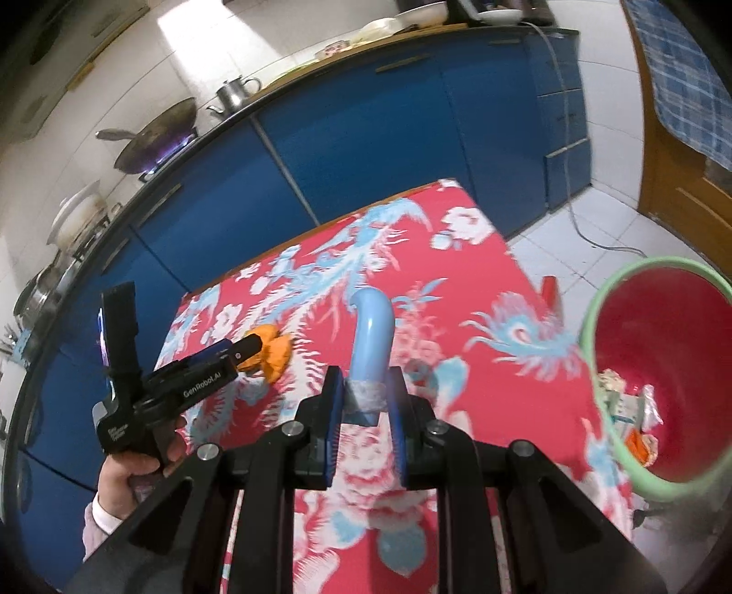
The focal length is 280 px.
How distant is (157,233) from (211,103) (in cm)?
60.6

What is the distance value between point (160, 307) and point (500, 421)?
801 mm

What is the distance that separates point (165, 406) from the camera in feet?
0.464

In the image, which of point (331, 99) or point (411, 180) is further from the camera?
point (411, 180)

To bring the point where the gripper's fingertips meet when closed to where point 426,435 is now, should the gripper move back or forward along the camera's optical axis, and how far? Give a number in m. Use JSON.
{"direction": "back", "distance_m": 0.055}

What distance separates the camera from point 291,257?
1.330 feet

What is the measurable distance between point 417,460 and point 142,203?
28.01 inches

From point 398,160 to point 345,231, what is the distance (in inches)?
15.06

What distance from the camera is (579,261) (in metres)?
0.786

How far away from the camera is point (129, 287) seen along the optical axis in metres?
0.148

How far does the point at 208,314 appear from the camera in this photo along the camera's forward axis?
1.373 feet

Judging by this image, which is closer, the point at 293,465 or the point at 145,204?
the point at 293,465

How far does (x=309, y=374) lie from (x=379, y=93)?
0.618 meters

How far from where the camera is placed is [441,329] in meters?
0.223

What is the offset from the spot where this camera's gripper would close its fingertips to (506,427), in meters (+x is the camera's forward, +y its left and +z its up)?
(0.022, -0.090, -0.044)

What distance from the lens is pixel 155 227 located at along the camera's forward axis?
1.673 feet

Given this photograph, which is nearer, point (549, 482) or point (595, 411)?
point (549, 482)

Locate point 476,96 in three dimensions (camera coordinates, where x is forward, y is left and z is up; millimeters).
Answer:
(579, -313, 575)

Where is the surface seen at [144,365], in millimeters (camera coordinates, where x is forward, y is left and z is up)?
(698, 724, -206)

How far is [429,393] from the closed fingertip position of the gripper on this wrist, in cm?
8.2

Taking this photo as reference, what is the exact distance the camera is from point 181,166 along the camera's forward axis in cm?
46.2

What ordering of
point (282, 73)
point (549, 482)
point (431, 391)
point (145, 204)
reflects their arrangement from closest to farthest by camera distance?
point (549, 482) < point (431, 391) < point (145, 204) < point (282, 73)

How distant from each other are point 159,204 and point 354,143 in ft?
1.543

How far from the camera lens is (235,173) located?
1.724ft

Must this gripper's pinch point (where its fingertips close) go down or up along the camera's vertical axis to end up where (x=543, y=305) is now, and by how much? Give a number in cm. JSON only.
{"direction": "up", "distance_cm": 3.4}

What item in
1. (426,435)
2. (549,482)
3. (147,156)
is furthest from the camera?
(147,156)

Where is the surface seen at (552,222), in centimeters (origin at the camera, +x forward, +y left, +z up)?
(93.6, -77.4, 33.3)
